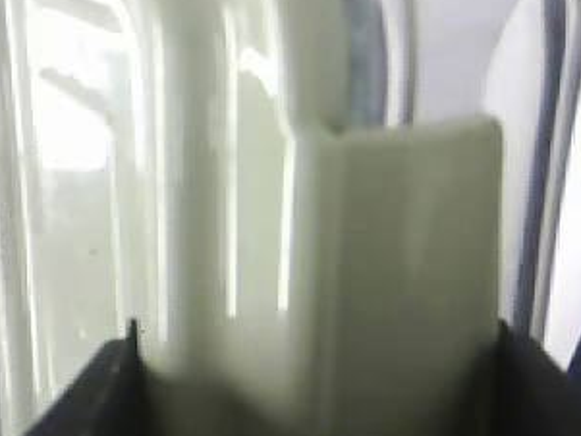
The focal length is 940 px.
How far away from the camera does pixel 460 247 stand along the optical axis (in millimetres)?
96

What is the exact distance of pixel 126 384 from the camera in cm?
10.2

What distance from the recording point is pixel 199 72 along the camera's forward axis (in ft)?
0.32

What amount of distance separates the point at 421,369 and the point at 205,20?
42mm

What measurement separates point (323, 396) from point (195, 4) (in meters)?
0.04

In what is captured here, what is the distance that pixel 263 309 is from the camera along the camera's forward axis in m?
0.10

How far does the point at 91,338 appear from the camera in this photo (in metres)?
0.13

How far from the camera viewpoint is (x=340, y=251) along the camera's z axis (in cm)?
9.1

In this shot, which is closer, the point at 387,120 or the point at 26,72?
the point at 387,120

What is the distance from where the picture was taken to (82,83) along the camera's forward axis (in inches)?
4.80

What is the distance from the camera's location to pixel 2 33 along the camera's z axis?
0.14m

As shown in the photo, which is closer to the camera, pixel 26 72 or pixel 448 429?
pixel 448 429

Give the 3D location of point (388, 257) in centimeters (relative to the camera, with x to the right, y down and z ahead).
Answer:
(1.0, 0.4, 9.3)

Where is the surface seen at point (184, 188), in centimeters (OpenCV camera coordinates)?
(-1.1, -0.3, 10.0)

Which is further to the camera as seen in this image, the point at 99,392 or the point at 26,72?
the point at 26,72

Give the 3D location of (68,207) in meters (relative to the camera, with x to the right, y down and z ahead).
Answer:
(-0.031, -0.001, 0.132)

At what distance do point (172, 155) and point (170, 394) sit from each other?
0.03 meters

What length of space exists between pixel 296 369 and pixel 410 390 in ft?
0.04

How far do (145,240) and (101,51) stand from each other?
0.03m

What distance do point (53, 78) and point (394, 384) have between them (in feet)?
0.21

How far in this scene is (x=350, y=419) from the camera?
0.318ft
